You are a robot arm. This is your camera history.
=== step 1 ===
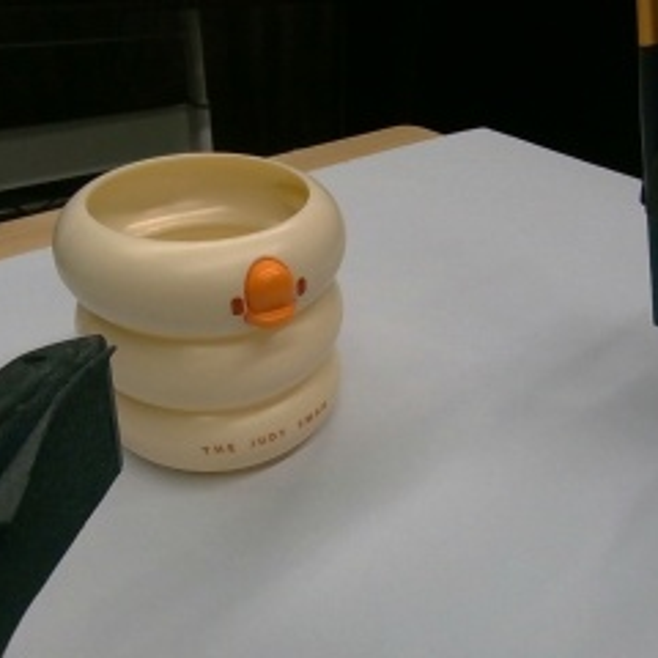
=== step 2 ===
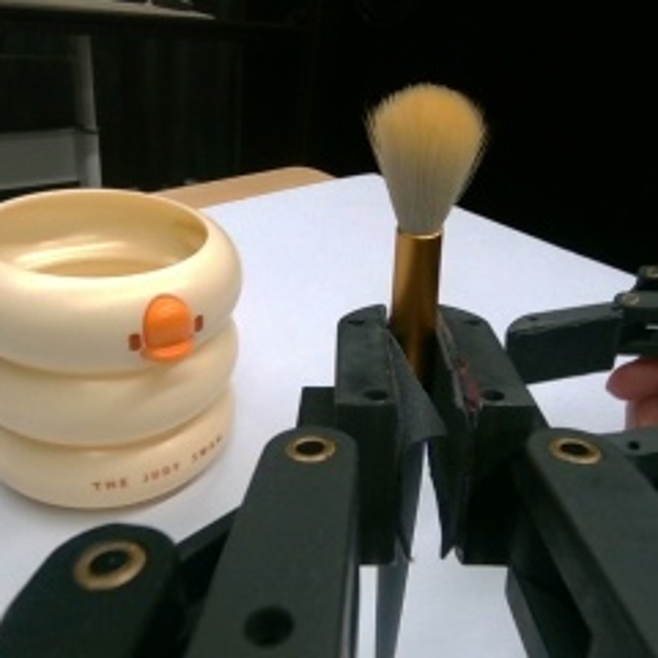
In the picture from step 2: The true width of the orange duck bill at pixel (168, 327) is 1.7cm.
